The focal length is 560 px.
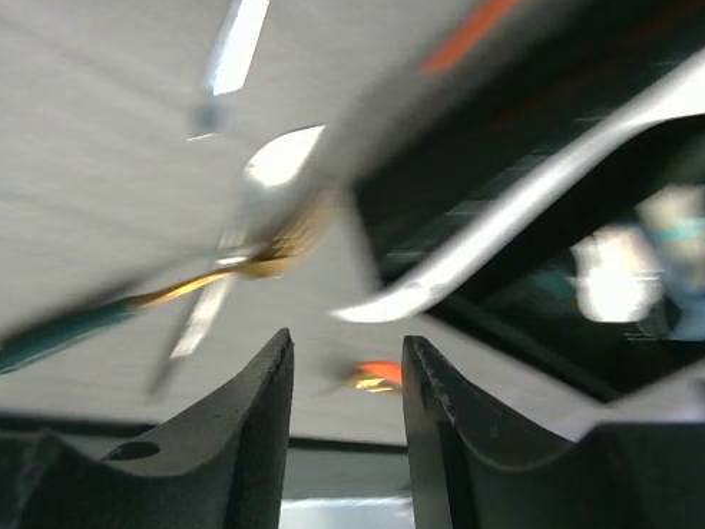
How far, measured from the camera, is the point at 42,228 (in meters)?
0.23

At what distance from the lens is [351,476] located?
58.2 cm

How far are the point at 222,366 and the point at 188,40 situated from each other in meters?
0.21

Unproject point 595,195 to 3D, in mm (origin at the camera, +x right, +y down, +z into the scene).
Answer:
(111, -32, 255)

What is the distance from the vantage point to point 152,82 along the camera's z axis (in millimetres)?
192

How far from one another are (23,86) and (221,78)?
0.205 feet

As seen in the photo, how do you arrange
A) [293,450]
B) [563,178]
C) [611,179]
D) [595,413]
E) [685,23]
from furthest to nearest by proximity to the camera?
[595,413] → [293,450] → [611,179] → [563,178] → [685,23]

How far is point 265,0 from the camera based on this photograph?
0.18 meters

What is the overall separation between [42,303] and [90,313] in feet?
0.07

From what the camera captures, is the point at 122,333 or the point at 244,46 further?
the point at 122,333

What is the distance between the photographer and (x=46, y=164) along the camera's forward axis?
20.7 cm

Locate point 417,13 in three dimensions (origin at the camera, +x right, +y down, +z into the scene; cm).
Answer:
(2.3, -8.8, 19.7)

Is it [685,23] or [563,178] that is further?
[563,178]

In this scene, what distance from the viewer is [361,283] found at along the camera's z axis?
31.6 cm

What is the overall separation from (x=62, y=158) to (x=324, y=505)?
0.54 metres

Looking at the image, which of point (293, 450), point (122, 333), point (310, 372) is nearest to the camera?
point (122, 333)

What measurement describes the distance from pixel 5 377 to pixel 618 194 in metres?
0.32

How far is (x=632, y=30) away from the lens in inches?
7.52

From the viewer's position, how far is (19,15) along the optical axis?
16.6cm

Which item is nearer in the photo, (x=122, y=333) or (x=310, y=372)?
(x=122, y=333)

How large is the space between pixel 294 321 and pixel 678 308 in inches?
10.67

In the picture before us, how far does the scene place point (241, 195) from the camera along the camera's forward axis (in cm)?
24.2

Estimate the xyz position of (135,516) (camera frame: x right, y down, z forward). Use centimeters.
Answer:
(-1.8, 2.1, 4.7)
